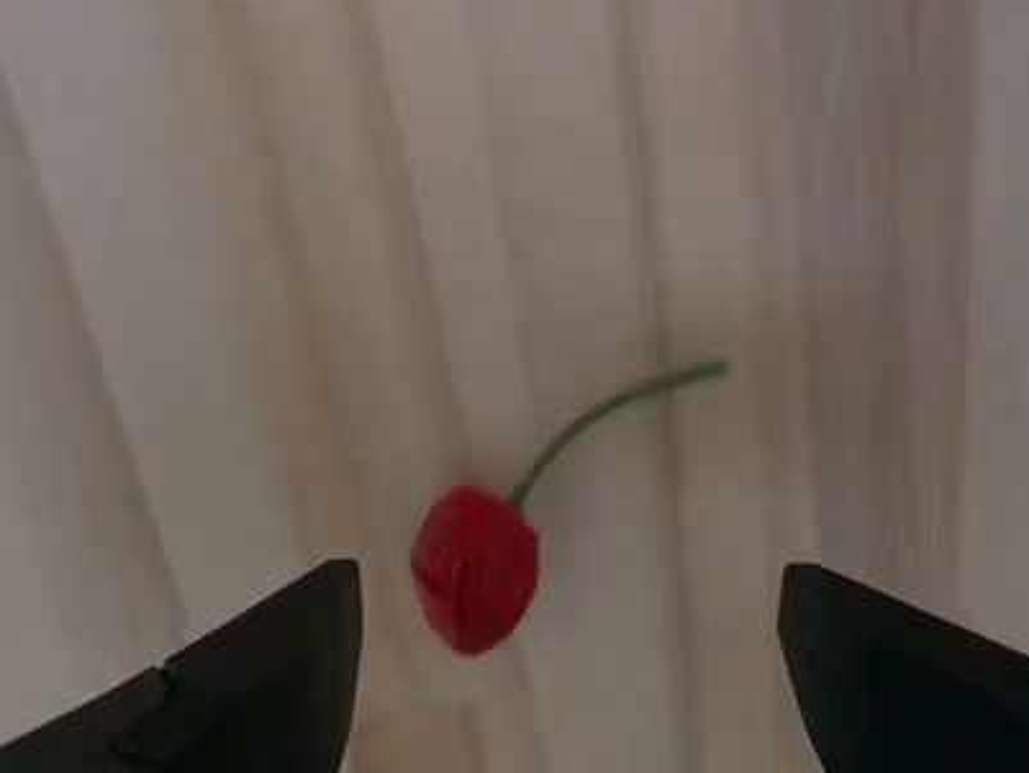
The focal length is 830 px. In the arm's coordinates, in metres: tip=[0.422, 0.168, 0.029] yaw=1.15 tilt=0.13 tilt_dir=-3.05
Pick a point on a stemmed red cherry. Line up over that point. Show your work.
Stemmed red cherry: at (481, 563)
Spot straight below the gripper: (571, 523)
Error right in the picture: about -0.014 m
Error up in the picture: about -0.002 m
Picture right, in the arm's axes = (cos(yaw), sin(yaw)) = (cos(1.15), sin(1.15)) = (0.408, 0.913)
Picture up, in the arm's axes = (-sin(yaw), cos(yaw)) = (-0.913, 0.408)
Move = error right * picture right + error up * picture up = -0.014 * (0.408, 0.913) + (-0.002) * (-0.913, 0.408) = (-0.004, -0.014) m
New position = tip + move = (0.422, 0.168) + (-0.004, -0.014) = (0.418, 0.154) m
Distance to move = sqrt((-0.004)^2 + (-0.014)^2) = 0.015 m
Lined up before moving (within 0.02 m)? 0.015 < 0.02, so yes
